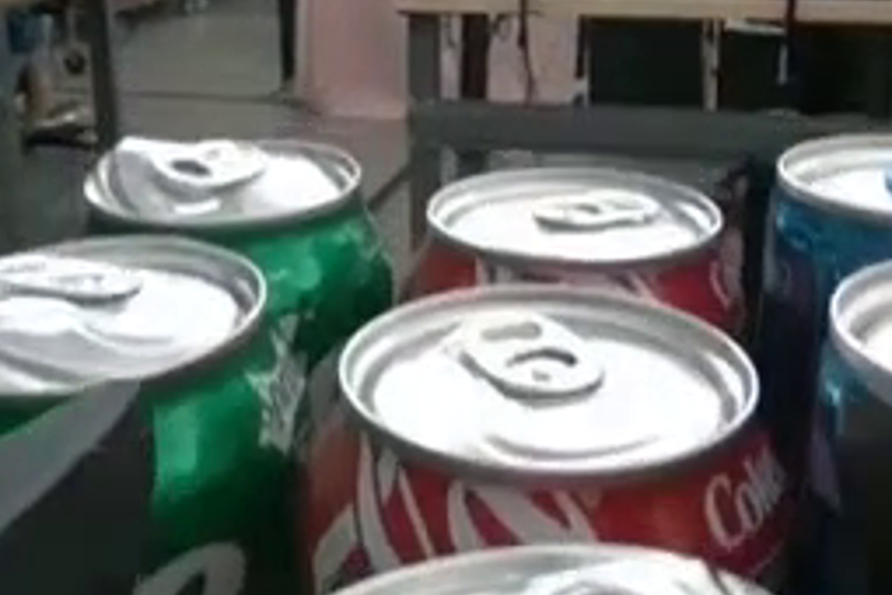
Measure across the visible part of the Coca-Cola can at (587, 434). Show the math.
Physical span ≈ 5.3 cm
Edge pixels: (324, 441), (765, 430)
Span in pixels = √((765 - 324)² + (441 - 430)²) = 441 px
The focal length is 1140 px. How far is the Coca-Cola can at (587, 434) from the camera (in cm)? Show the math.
Distance from the camera = focal length × physical span / span in pixels = 1140 × 5.3 / 441 = 13.7 cm
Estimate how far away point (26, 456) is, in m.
0.087
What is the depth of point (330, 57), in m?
4.710
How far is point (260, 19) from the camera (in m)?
5.979
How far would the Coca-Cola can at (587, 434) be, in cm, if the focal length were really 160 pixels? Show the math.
Distance from the camera = focal length × physical span / span in pixels = 160 × 5.3 / 441 = 1.9 cm
